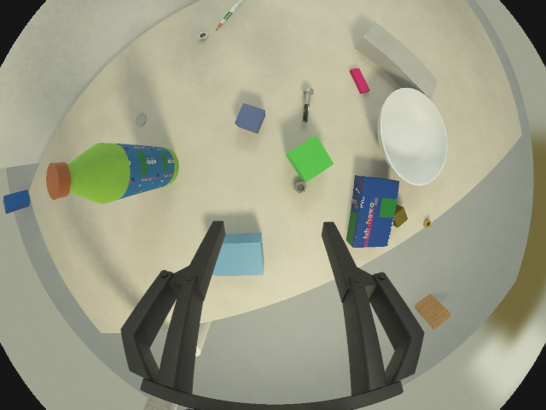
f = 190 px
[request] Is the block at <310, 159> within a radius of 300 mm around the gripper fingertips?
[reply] Yes.
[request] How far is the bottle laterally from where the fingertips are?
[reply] 147 mm to the left.
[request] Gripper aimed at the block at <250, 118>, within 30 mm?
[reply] No.
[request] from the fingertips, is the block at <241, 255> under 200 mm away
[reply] Yes.
